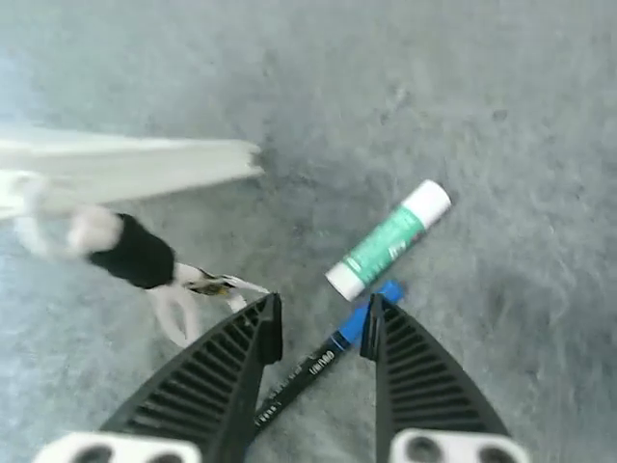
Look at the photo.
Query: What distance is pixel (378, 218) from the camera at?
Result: 26.1 centimeters
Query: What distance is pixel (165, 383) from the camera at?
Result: 9.2 centimeters
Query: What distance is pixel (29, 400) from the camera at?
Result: 27.8 centimeters
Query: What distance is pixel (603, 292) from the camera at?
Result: 21.9 centimeters
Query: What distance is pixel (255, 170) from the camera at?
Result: 30.0 centimeters
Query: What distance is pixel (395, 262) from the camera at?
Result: 24.7 centimeters
